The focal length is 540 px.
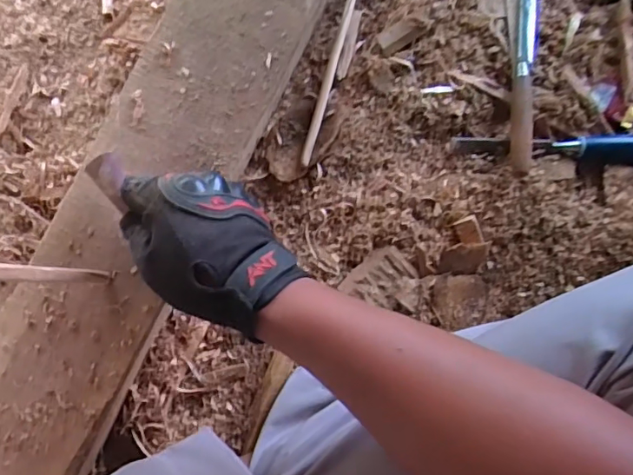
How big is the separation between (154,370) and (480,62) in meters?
0.436

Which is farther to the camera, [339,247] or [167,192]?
[339,247]

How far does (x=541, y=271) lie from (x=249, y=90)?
0.326 metres

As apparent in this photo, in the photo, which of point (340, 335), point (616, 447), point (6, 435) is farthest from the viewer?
point (6, 435)

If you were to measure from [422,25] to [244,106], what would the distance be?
0.636 feet

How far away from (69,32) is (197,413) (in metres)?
0.414

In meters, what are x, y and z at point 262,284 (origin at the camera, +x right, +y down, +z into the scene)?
(-0.033, 0.029, 0.330)

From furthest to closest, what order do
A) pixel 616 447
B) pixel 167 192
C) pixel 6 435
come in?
pixel 6 435
pixel 167 192
pixel 616 447

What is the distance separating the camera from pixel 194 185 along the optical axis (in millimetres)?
366

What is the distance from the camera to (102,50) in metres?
0.567

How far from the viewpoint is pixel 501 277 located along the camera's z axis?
54.2 cm

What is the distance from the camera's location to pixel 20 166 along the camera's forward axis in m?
0.544

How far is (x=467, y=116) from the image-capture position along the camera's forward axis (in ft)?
1.813

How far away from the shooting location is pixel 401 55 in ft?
1.791

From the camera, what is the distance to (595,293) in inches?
14.32

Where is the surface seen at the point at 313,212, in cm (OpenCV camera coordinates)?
(-0.3, -2.3, 52.0)

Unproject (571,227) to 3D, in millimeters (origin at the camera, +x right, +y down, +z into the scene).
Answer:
(248, -9, 544)

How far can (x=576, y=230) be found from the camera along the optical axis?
0.544m

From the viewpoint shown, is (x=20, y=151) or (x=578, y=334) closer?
(x=578, y=334)

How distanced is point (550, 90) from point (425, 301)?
252 mm

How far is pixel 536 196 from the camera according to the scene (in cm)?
53.7

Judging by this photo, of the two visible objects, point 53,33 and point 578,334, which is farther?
point 53,33

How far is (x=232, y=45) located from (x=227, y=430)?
0.354m
